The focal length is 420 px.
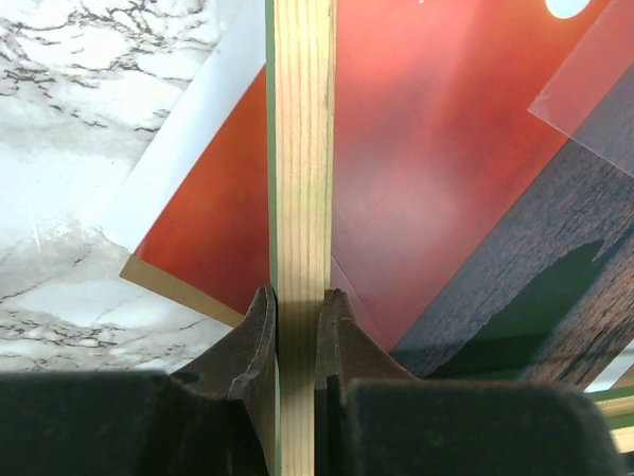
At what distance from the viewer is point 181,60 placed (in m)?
0.156

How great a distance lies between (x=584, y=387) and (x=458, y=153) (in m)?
0.184

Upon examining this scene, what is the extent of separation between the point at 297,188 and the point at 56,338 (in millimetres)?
136

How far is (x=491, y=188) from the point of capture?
0.196 metres

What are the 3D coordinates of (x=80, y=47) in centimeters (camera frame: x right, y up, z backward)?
(-8.3, 6.7, -14.8)

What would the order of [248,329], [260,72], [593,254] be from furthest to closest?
[593,254] > [260,72] > [248,329]

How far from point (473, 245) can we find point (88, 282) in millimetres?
177

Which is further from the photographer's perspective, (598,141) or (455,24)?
(598,141)

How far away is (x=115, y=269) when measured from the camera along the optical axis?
0.576 ft

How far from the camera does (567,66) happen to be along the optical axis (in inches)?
7.27

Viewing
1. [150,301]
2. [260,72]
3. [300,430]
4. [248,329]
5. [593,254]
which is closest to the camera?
[248,329]

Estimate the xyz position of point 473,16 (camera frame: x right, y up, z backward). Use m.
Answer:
(0.064, 0.090, -0.169)

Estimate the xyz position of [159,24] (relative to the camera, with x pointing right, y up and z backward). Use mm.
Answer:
(-56, 76, -151)

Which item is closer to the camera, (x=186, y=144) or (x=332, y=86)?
(x=332, y=86)

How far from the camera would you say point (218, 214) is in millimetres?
174

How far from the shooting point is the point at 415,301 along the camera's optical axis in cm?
20.8

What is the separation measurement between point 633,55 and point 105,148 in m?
0.234

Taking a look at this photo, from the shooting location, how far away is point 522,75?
0.182 metres

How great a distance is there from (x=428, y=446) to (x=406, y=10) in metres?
0.171

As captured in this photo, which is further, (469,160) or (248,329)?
(469,160)

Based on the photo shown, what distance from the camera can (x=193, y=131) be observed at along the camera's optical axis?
0.537 ft

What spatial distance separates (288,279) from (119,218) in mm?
86

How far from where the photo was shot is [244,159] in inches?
6.66
